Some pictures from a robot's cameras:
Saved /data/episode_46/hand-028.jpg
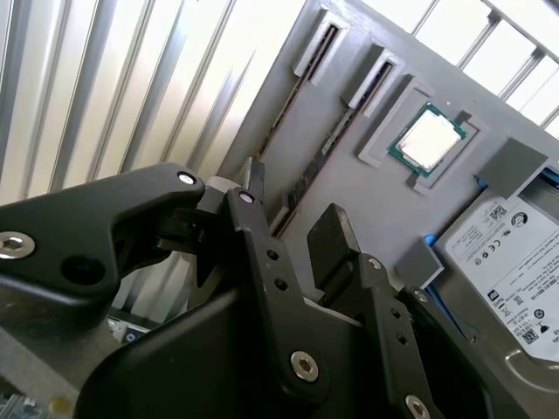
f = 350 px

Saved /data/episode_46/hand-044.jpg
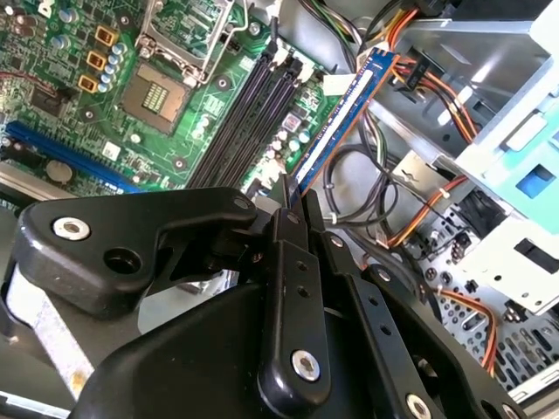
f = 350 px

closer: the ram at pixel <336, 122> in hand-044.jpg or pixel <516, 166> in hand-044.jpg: pixel <516, 166> in hand-044.jpg
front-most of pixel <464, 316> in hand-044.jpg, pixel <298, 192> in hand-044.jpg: pixel <298, 192> in hand-044.jpg
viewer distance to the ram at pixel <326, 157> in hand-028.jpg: 21.3 centimetres
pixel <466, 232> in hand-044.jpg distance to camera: 29.1 centimetres
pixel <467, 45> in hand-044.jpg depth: 16.5 centimetres
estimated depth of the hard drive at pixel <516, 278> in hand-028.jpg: 20.0 centimetres
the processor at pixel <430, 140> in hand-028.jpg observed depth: 21.9 centimetres
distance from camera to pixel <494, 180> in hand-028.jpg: 22.9 centimetres
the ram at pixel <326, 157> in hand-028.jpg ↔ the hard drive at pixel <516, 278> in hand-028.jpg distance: 13.2 centimetres
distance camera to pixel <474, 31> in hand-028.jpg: 20.5 centimetres
